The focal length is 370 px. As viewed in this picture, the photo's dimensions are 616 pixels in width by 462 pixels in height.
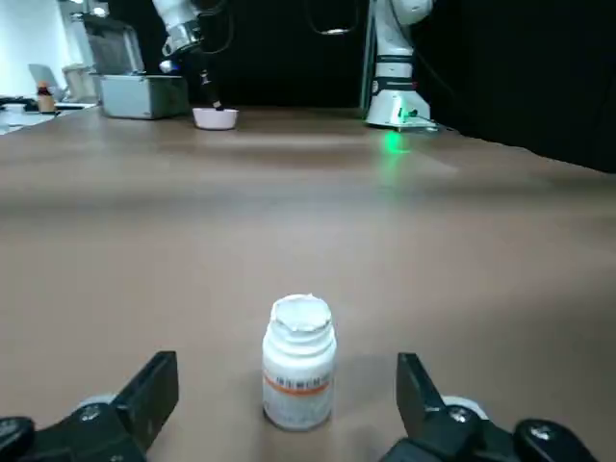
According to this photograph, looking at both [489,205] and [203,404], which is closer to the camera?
[203,404]

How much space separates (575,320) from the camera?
0.26 metres

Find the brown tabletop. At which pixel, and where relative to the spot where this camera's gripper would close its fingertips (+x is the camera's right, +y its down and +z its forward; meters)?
(126, 261), offset (-0.145, -0.030, 0.156)

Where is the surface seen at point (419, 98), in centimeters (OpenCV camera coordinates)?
(33.7, -42.4, 114.4)

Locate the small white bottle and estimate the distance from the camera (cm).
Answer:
[299,376], 15.8 cm

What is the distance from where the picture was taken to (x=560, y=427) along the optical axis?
0.290ft

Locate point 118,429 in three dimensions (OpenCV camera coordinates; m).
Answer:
(-0.045, 0.046, 0.087)

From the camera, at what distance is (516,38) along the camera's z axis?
2.911ft

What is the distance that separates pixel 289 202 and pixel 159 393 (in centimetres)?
35.7

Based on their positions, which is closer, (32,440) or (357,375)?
(32,440)

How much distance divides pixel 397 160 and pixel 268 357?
62.6 cm

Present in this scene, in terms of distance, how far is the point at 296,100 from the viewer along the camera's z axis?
1763 mm

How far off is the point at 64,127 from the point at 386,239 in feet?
3.06

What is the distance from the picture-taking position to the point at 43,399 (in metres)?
0.18

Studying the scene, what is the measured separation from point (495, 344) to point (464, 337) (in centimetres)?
1.9

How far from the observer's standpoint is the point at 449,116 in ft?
3.79

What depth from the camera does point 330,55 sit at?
5.607 ft

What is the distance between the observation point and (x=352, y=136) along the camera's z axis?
96.9 cm
